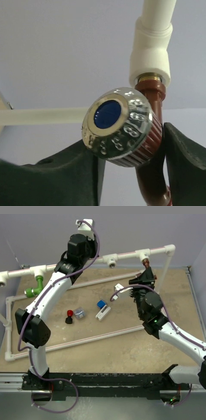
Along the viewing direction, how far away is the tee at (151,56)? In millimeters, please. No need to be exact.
158 millimetres

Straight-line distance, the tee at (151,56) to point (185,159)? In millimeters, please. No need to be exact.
107 millimetres

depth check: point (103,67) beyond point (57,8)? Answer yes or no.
Yes

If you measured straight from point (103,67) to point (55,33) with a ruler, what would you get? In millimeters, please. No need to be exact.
157 millimetres

